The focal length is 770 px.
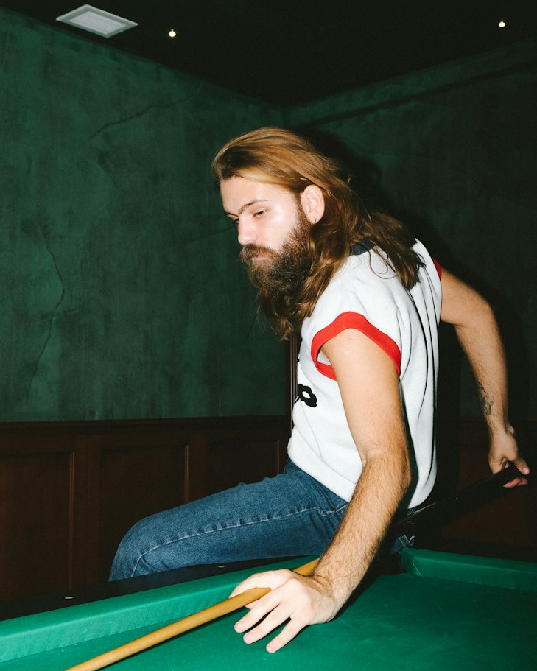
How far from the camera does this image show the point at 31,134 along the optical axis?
381 centimetres

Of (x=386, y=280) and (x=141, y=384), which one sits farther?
(x=141, y=384)

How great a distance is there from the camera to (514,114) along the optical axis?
4.06 m

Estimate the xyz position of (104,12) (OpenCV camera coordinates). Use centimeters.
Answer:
(-79, -156, 376)

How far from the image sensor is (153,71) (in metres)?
4.36

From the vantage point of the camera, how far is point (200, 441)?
14.0 ft

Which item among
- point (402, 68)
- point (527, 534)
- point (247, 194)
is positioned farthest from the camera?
point (402, 68)

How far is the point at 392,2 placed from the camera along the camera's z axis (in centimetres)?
378

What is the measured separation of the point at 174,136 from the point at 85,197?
0.74 metres

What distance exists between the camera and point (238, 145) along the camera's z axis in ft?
6.73

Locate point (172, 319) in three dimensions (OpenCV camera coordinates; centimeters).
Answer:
(-55, -9, 442)

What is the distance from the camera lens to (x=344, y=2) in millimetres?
3862

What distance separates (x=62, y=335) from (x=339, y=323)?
258 cm

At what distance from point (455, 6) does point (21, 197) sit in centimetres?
228

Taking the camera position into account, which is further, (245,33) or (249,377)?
(249,377)

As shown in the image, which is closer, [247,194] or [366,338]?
[366,338]

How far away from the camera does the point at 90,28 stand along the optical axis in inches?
155

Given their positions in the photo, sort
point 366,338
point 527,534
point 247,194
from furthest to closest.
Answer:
point 527,534 → point 247,194 → point 366,338

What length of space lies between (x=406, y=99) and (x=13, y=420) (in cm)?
279

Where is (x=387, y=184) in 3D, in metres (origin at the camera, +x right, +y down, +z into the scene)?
(0.70, -0.88, 4.51)

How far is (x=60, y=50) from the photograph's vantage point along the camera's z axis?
3.96 m

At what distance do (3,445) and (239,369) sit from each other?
1670mm

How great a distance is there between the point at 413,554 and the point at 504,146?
2.98 m
